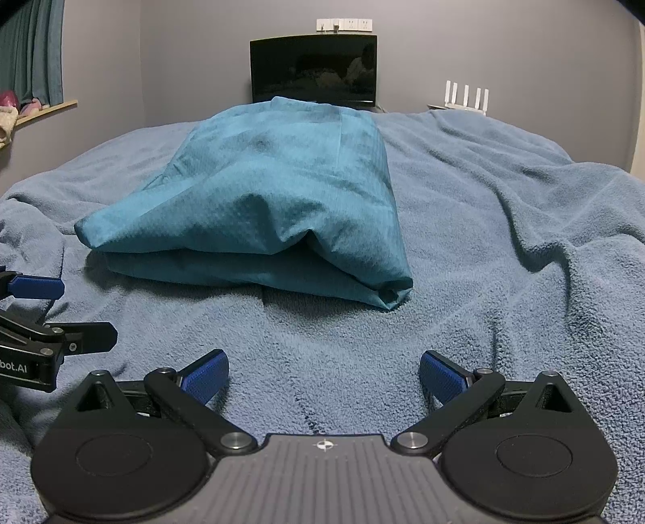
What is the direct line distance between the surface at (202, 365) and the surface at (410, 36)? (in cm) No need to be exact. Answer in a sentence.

The distance separating the surface at (202, 365) and the surface at (410, 36) is roughly 206 cm.

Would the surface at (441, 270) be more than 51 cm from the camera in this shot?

No

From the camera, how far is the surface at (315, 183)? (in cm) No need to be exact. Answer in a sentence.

The surface at (315, 183) lies at roughly 20 cm from the camera.

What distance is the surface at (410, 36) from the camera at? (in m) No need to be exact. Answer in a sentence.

Along the camera's viewing axis, the surface at (410, 36) is 1.35 m out.

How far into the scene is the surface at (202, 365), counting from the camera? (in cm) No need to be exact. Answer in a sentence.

The distance between the lens and the surface at (202, 365) is 11 cm.

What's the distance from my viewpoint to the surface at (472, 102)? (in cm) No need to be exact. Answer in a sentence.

From the lens, the surface at (472, 102) is about 151 cm away.

